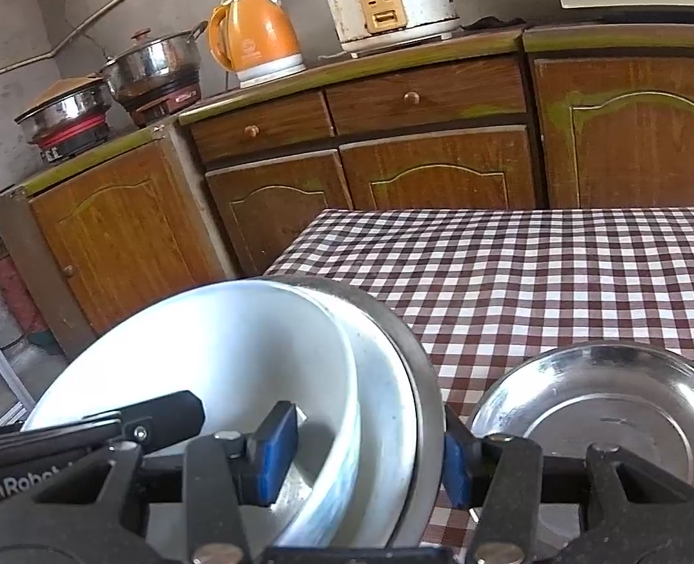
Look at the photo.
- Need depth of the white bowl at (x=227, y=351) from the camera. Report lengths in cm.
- 17.1 cm
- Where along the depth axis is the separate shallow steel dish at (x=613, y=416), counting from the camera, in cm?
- 32.4 cm
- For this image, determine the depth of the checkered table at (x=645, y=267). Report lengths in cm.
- 47.5 cm
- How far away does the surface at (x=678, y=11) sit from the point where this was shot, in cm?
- 56.9 cm
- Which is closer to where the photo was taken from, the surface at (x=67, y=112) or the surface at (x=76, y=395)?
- the surface at (x=76, y=395)
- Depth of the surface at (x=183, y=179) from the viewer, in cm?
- 109.7 cm
